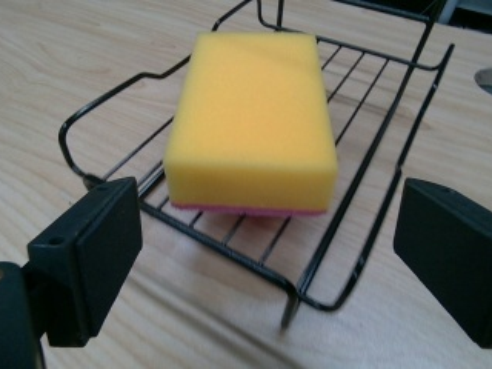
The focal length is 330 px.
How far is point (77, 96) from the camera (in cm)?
26.6
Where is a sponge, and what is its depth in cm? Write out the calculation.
Location: (251, 154)
Opposite edges: (172, 123), (329, 123)
Apparent size = 329 - 172 = 157 px
Real size ≈ 6.6 cm
Distance = focal length * real size / apparent size = 330 * 6.6 / 157 = 13.9 cm
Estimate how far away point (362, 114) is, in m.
0.245
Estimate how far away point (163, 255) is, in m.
0.174
